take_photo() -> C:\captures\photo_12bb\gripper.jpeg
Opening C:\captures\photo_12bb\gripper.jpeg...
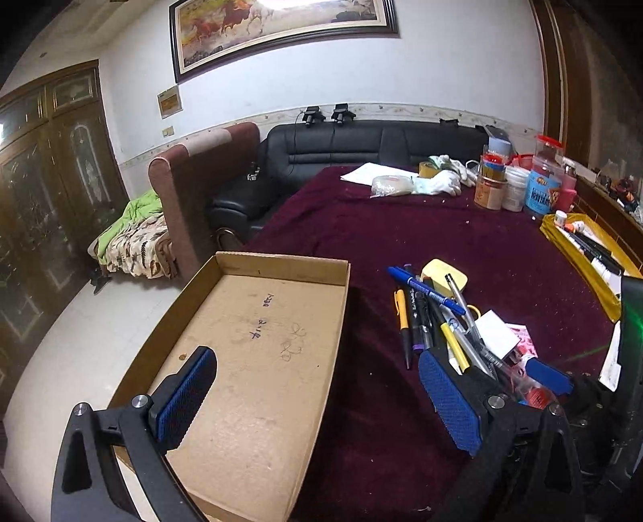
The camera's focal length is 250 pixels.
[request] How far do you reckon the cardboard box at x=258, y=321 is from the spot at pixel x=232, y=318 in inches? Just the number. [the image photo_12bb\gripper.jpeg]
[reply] 1.4
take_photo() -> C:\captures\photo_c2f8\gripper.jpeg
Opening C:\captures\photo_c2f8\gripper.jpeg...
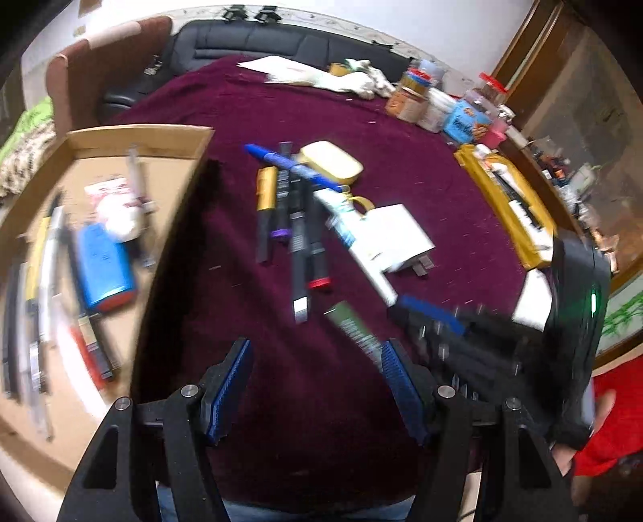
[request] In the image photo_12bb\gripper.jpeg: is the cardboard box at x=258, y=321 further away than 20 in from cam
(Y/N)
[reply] N
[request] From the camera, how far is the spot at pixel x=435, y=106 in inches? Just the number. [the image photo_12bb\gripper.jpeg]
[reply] 51.4
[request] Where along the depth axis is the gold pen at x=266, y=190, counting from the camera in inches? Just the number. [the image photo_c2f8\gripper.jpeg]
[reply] 8.4
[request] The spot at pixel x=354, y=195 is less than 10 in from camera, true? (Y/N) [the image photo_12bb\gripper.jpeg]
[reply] N
